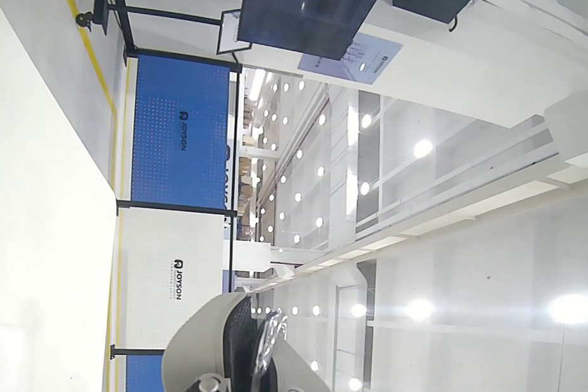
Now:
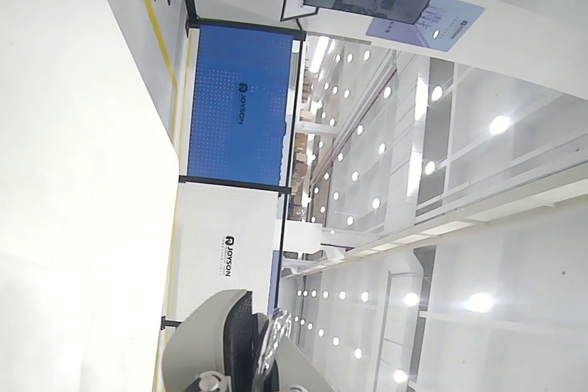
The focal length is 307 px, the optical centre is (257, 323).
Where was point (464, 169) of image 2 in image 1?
[395, 189]
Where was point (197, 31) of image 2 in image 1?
[135, 60]
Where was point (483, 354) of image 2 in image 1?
[427, 357]
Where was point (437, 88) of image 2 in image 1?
[367, 116]
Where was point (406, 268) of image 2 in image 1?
[351, 281]
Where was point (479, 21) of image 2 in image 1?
[398, 57]
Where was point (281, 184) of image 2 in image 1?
[226, 207]
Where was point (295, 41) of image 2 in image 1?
[232, 73]
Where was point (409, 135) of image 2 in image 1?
[345, 159]
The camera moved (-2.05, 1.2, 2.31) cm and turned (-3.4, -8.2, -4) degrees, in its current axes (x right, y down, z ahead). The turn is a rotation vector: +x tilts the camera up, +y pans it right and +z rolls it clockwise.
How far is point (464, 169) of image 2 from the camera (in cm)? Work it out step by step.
In image 1: (395, 189)
Lens distortion: too large to triangulate
Depth ≈ 701.9 cm
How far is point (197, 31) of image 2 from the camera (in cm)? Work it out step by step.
In image 1: (135, 60)
Lens distortion: too large to triangulate
Depth ≈ 260.0 cm
